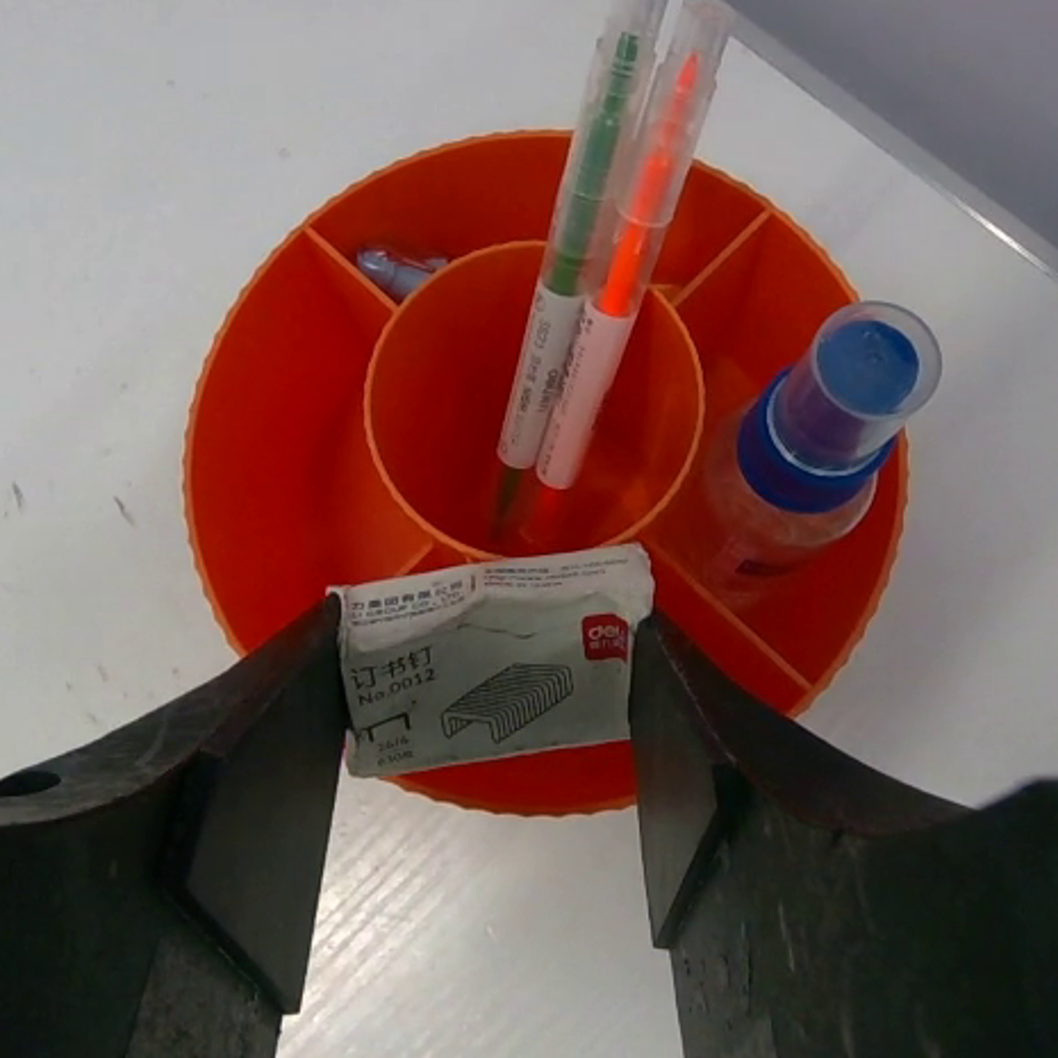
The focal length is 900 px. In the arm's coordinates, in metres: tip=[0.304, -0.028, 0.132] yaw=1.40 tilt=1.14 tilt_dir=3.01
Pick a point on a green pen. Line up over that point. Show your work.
Green pen: pixel (576, 249)
Where the gripper would land: (488, 629)
Offset right in the picture ≈ 0.016 m
Offset up in the picture ≈ 0.068 m
Picture right, in the arm's axes = (cos(yaw), sin(yaw)) = (cos(1.40), sin(1.40)) = (0.170, 0.985)
Picture up, in the arm's axes = (-sin(yaw), cos(yaw)) = (-0.985, 0.170)
Move = offset right · picture right + offset up · picture up = 0.016 · (0.170, 0.985) + 0.068 · (-0.985, 0.170) = (-0.064, 0.027) m
New position = tip + move = (0.304, -0.028) + (-0.064, 0.027) = (0.240, -0.001) m
Distance to move = √((-0.064)² + 0.027²) = 0.069 m
Already lined up (within 0.02 m)? 0.069 ≥ 0.02, so no
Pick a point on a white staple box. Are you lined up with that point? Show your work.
White staple box: pixel (492, 660)
Where the gripper would land: (488, 629)
Offset right in the picture ≈ 0.002 m
Offset up in the picture ≈ -0.006 m
Picture right, in the arm's axes = (cos(yaw), sin(yaw)) = (cos(1.40), sin(1.40)) = (0.170, 0.985)
Picture up, in the arm's axes = (-sin(yaw), cos(yaw)) = (-0.985, 0.170)
Move = offset right · picture right + offset up · picture up = 0.002 · (0.170, 0.985) + (-0.006) · (-0.985, 0.170) = (0.006, 0.001) m
New position = tip + move = (0.304, -0.028) + (0.006, 0.001) = (0.310, -0.027) m
Distance to move = √(0.006² + 0.001²) = 0.006 m
Lined up (within 0.02 m)? 0.006 < 0.02, so yes
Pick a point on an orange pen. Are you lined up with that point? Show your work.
Orange pen: pixel (640, 228)
Where the gripper would land: (488, 629)
Offset right in the picture ≈ 0.027 m
Offset up in the picture ≈ 0.068 m
Picture right, in the arm's axes = (cos(yaw), sin(yaw)) = (cos(1.40), sin(1.40)) = (0.170, 0.985)
Picture up, in the arm's axes = (-sin(yaw), cos(yaw)) = (-0.985, 0.170)
Move = offset right · picture right + offset up · picture up = 0.027 · (0.170, 0.985) + 0.068 · (-0.985, 0.170) = (-0.062, 0.038) m
New position = tip + move = (0.304, -0.028) + (-0.062, 0.038) = (0.242, 0.010) m
Distance to move = √((-0.062)² + 0.038²) = 0.073 m
Lined up (within 0.02 m)? 0.073 ≥ 0.02, so no
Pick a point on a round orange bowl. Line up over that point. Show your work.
Round orange bowl: pixel (265, 419)
Where the gripper would land: (488, 629)
Offset right in the picture ≈ -0.062 m
Offset up in the picture ≈ 0.058 m
Picture right, in the arm's axes = (cos(yaw), sin(yaw)) = (cos(1.40), sin(1.40)) = (0.170, 0.985)
Picture up, in the arm's axes = (-sin(yaw), cos(yaw)) = (-0.985, 0.170)
Move = offset right · picture right + offset up · picture up = -0.062 · (0.170, 0.985) + 0.058 · (-0.985, 0.170) = (-0.068, -0.051) m
New position = tip + move = (0.304, -0.028) + (-0.068, -0.051) = (0.236, -0.079) m
Distance to move = √((-0.068)² + (-0.051)²) = 0.085 m
Already lined up (within 0.02 m)? 0.085 ≥ 0.02, so no
